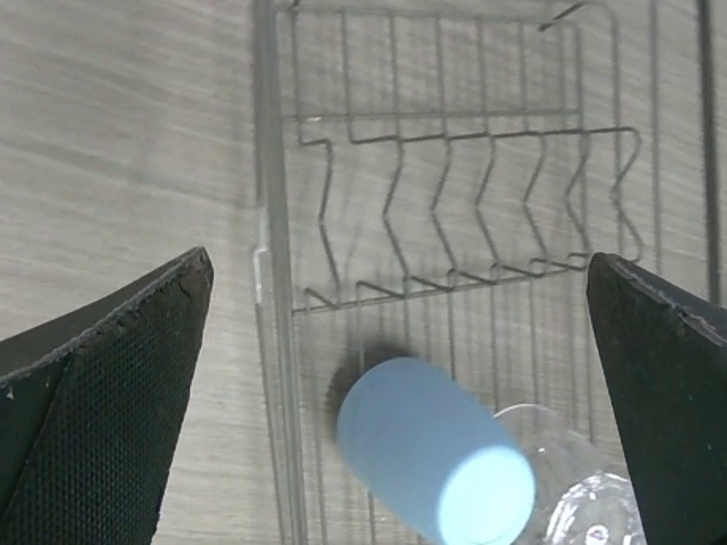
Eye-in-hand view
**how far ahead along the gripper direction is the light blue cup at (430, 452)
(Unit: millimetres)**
9 millimetres

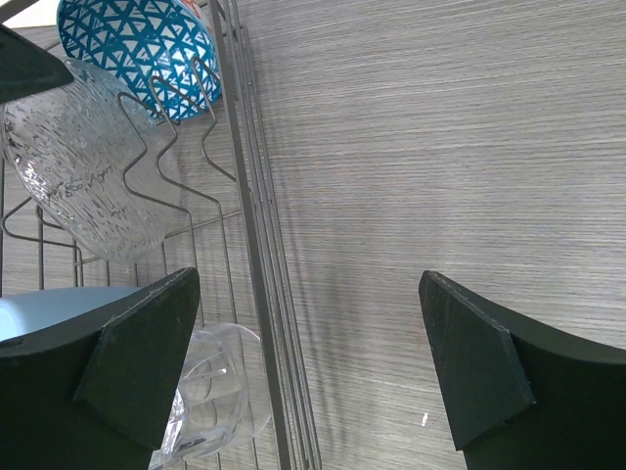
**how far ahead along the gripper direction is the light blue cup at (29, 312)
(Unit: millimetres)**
19 millimetres

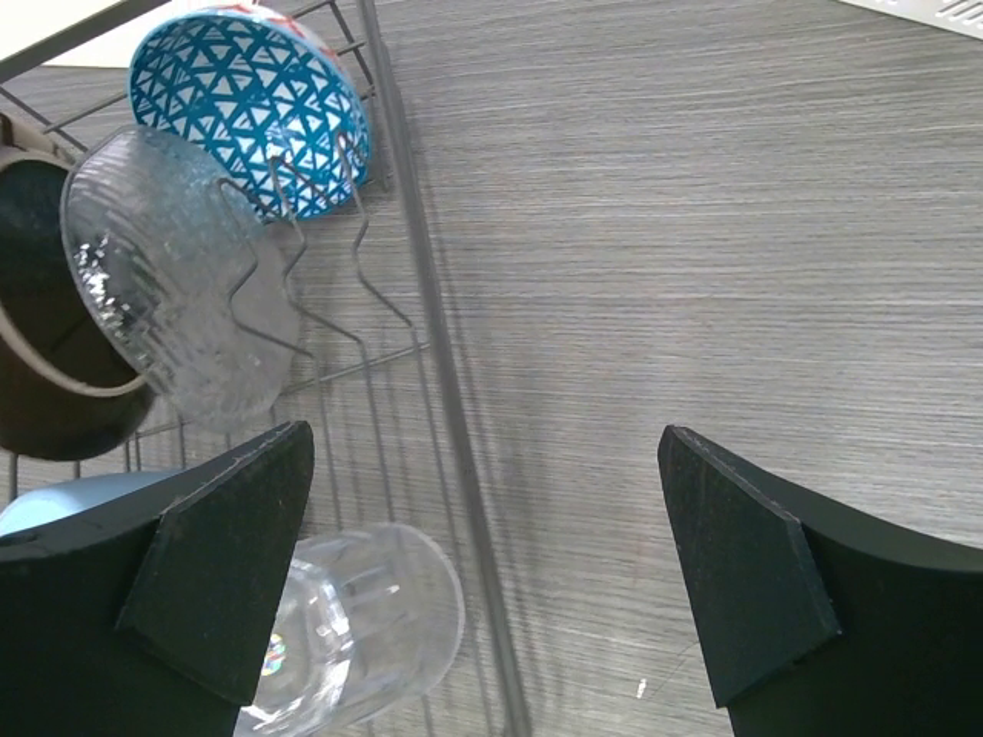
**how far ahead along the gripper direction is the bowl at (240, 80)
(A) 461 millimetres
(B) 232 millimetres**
(B) 232 millimetres

